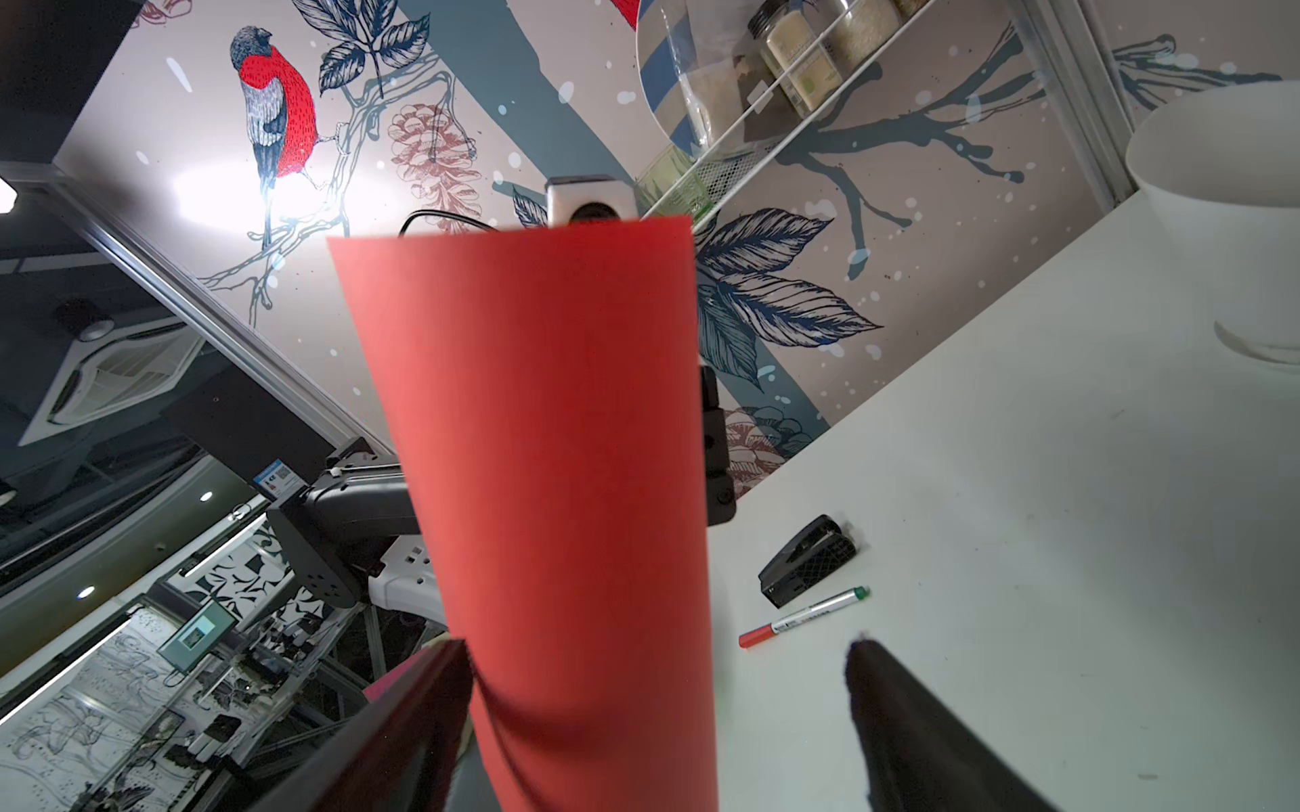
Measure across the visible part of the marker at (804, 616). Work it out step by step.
True size ≈ 14.5 cm
Endpoints: (739, 643), (868, 590)
Size in the image = √((868 − 739)² + (643 − 590)²) = 139 px
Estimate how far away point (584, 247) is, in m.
0.066
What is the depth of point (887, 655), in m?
0.087
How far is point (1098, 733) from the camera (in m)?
0.265
